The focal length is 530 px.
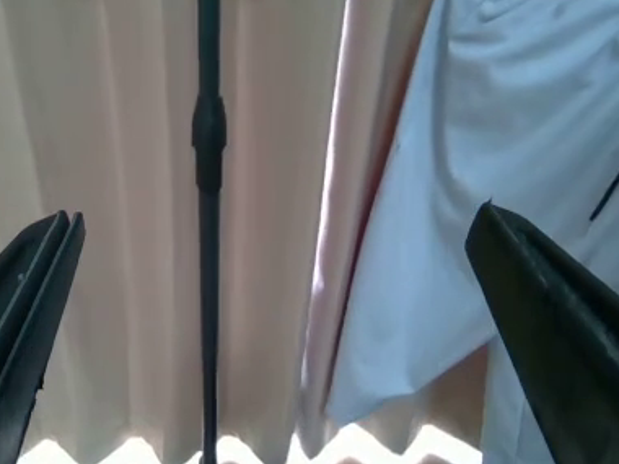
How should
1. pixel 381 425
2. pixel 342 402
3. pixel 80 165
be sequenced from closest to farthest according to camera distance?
1. pixel 80 165
2. pixel 342 402
3. pixel 381 425

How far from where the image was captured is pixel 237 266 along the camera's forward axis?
0.847m

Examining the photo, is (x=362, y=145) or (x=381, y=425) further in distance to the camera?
(x=381, y=425)

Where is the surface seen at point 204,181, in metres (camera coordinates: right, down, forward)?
(-0.104, -0.049, 0.510)

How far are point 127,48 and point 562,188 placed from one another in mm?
507

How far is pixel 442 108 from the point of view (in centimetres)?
65.8

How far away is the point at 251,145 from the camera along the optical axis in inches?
28.90

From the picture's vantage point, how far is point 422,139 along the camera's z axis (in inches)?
27.08

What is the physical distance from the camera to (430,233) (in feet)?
2.447

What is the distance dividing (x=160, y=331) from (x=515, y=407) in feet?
1.770

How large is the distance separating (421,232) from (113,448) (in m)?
0.768

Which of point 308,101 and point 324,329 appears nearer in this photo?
point 308,101

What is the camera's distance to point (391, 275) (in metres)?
0.778

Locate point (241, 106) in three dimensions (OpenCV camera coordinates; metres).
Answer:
(-0.093, -0.167, 0.708)

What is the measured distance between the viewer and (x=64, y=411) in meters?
0.935

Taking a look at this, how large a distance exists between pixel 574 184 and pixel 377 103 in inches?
9.52

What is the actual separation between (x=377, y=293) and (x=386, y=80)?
0.977 feet

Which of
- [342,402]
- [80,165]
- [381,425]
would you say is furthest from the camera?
[381,425]

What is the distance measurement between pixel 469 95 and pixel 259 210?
31.9cm

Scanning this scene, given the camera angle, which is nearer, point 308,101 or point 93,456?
point 308,101

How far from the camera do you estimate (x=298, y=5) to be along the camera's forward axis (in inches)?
24.22

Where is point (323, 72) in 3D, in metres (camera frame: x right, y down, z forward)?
(0.013, -0.190, 0.648)

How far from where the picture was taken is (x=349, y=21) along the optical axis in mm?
628
